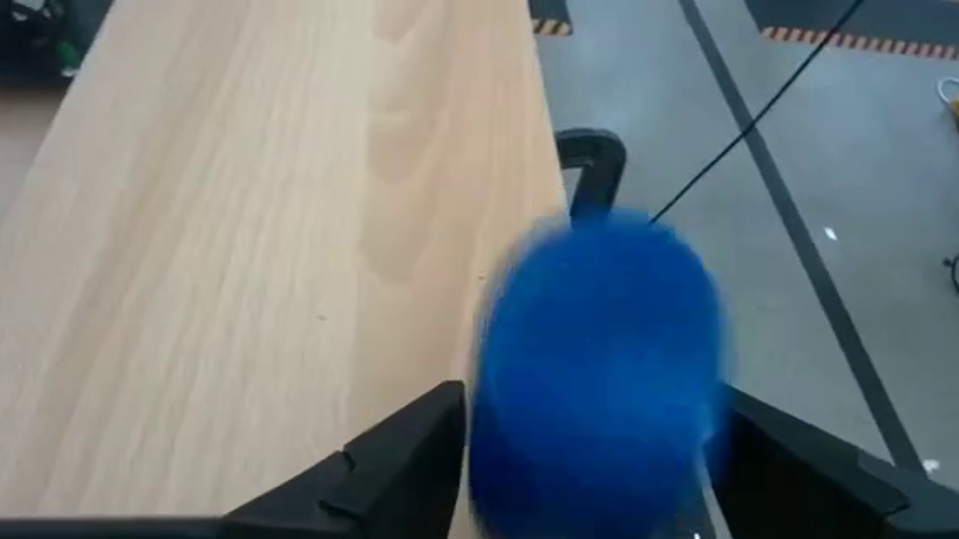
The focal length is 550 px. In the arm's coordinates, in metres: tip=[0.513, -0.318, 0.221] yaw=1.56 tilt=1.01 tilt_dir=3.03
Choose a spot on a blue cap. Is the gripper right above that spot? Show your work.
Blue cap: at (595, 397)
Where the gripper would land: (592, 400)
Gap right in the picture ~ -0.008 m
Gap up in the picture ~ -0.015 m
Picture right, in the arm's axes = (cos(yaw), sin(yaw)) = (cos(1.56), sin(1.56)) = (0.011, 1.000)
Picture up, in the arm's axes = (-sin(yaw), cos(yaw)) = (-1.000, 0.011)
Move = gap right * picture right + gap up * picture up = -0.008 * (0.011, 1.000) + (-0.015) * (-1.000, 0.011) = (0.015, -0.008) m
Goal = tip + move = (0.513, -0.318) + (0.015, -0.008) = (0.528, -0.326) m
Distance to move = sqrt(0.015**2 + (-0.008)**2) = 0.017 m
Lined up (within 0.02 m)? 0.017 < 0.02, so yes
